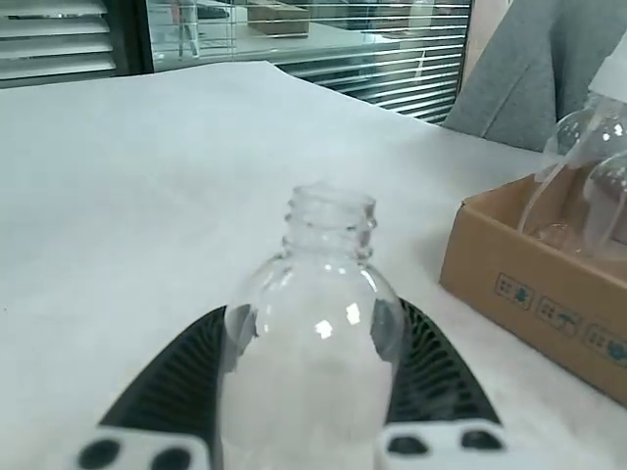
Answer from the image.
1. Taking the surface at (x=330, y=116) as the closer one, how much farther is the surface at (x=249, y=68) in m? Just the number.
0.170
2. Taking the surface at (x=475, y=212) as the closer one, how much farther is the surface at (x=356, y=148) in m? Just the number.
0.210
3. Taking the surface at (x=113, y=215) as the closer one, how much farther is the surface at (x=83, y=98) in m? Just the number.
0.204
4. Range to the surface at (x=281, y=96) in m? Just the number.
0.565
